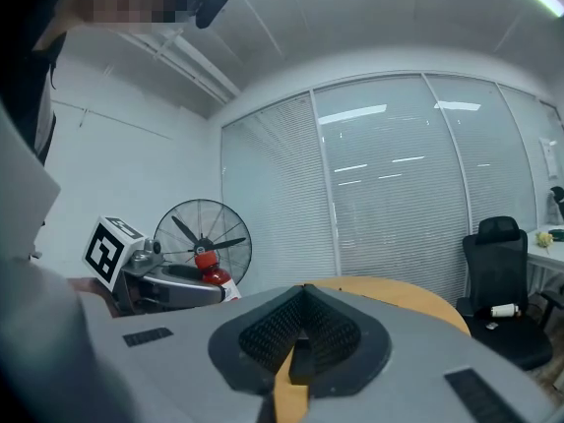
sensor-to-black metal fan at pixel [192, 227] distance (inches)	37.7
